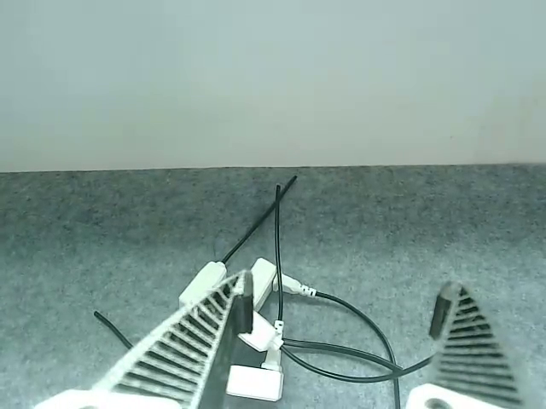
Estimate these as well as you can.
- Find the distance between the surface at <292, 87> and the wall at <274, 77>.
- 0.8 in.
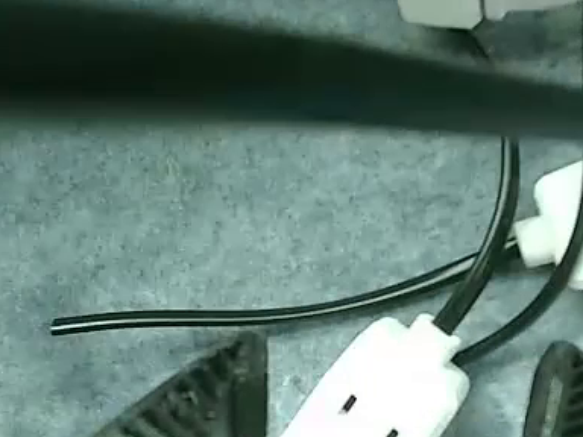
- Find the distance between the surface at <44, 284> and the surface at <424, 242>.
[a] 4.8 in [b] 8.7 in [c] 2.7 in [d] 15.7 in
- a
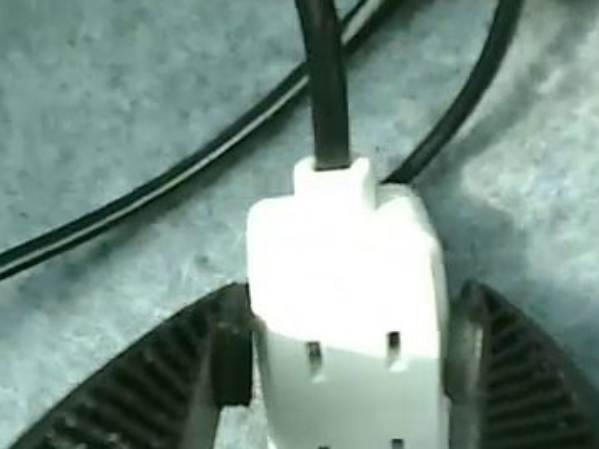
- Find the distance between the white socket block at <349, 273> and the surface at <123, 158>.
[a] 4.2 in [b] 1.2 in [c] 0.6 in [d] 2.3 in
- d
